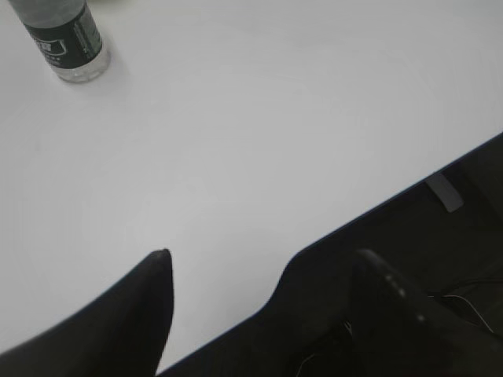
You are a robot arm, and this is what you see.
How much does the wrist need to advance for the fingertips to be even with the bottle at 61,27?
(A) 25.8 centimeters
(B) 17.3 centimeters
A
How far must the end effector travel sideways and vertically to aim directly at the bottle at 61,27?
(A) right 16.8 centimeters, then up 7.4 centimeters
(B) left 16.8 centimeters, then up 7.4 centimeters
(C) left 16.8 centimeters, then down 7.4 centimeters
(D) right 16.8 centimeters, then down 7.4 centimeters
B
